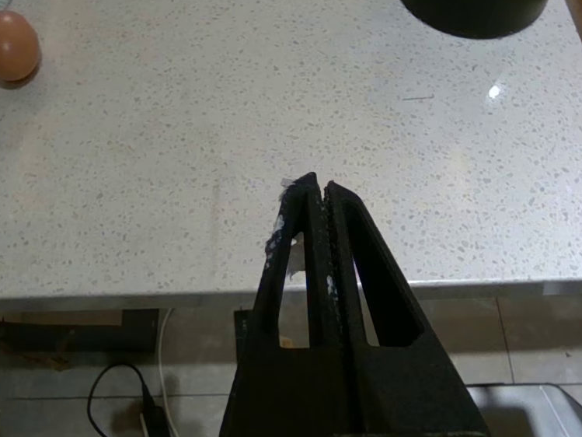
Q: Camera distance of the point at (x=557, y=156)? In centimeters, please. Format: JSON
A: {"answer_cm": 38.9}
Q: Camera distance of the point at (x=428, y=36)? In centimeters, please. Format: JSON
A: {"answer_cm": 44.0}
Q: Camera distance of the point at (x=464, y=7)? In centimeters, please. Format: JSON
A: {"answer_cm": 41.4}
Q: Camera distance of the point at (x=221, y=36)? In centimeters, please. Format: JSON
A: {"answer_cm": 43.4}
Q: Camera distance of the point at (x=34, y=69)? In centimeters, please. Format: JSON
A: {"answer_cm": 41.5}
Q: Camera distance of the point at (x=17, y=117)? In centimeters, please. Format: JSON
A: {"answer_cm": 39.5}
